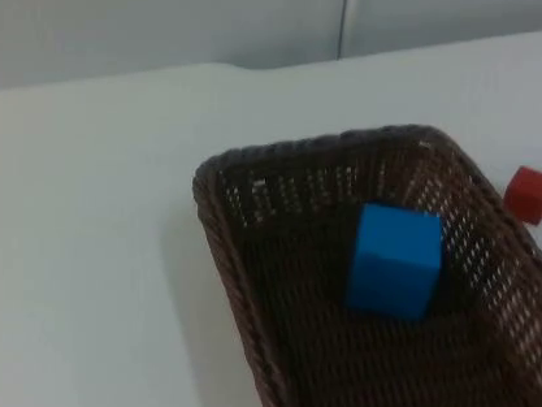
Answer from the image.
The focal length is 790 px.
**Can you tell how far the basket is from the camera?**
18.2 inches

**The big cube: how wide?**
2.0 inches

**How much distance separates the camera from the big cube?**
19.2 inches

